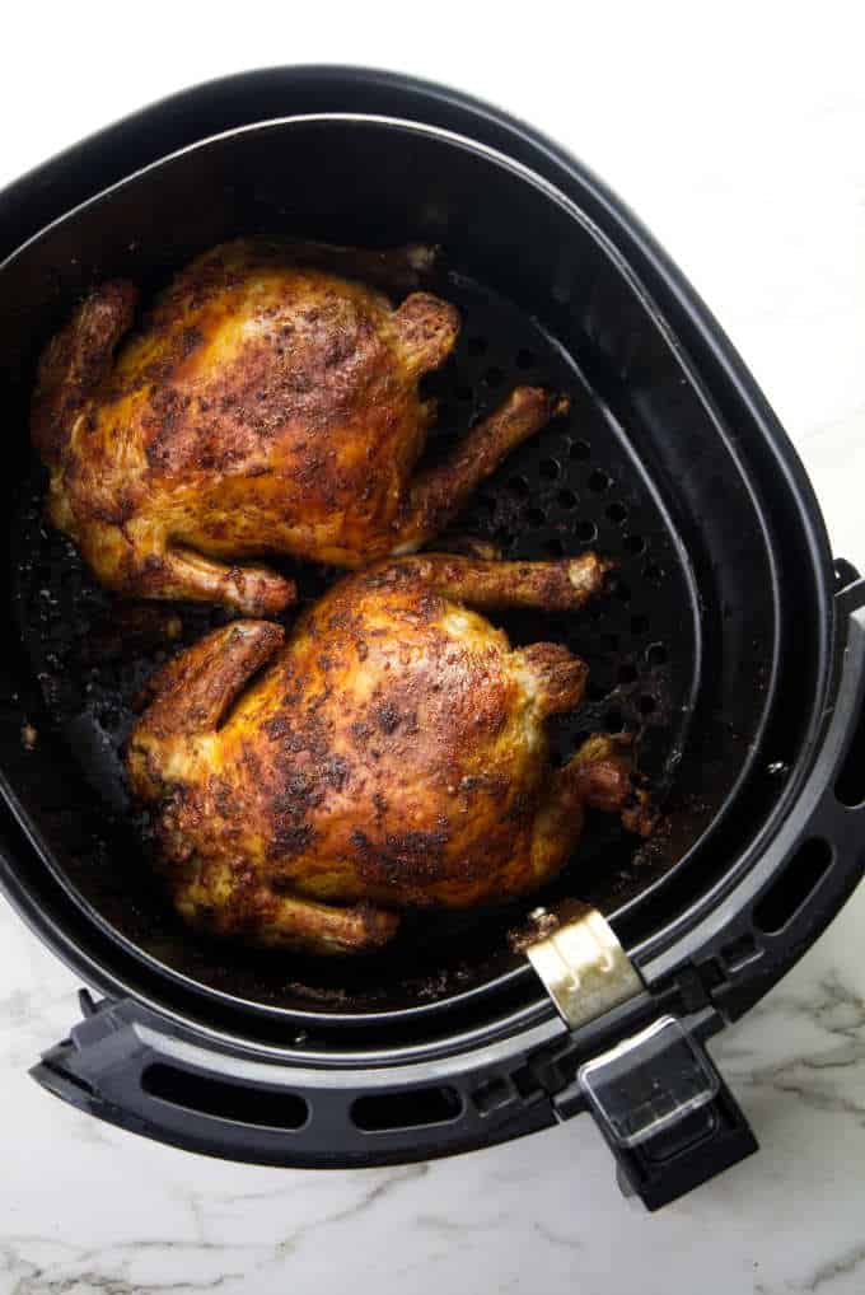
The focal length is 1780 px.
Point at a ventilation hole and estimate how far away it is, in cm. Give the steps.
Position in the image: (224, 1098)
Endpoints: (141, 1078), (307, 1118)
Size in pixels = sqrt((307 - 141)**2 + (1118 - 1078)**2) = 171 px
Real size ~ 5.0 cm
Distance from the camera = focal length * real size / size in pixels = 1780 * 5.0 / 171 = 52.0 cm
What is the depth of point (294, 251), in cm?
60.8
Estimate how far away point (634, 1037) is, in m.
0.496
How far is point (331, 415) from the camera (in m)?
0.572
